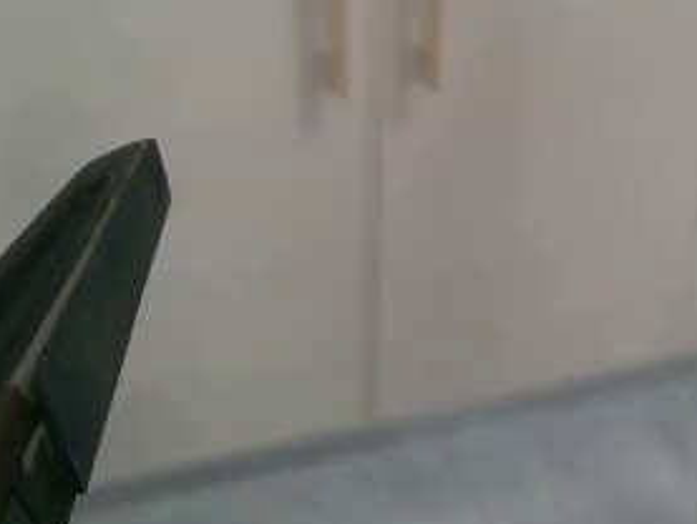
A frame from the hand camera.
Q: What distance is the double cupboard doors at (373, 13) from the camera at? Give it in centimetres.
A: 66.6cm.
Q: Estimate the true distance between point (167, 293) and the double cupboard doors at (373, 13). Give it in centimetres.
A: 32.9cm.
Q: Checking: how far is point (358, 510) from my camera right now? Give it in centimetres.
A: 99.5cm.
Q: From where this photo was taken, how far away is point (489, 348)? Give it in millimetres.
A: 968mm.
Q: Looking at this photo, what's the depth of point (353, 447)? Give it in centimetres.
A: 105.8cm.
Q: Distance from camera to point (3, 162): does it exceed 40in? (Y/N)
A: N.
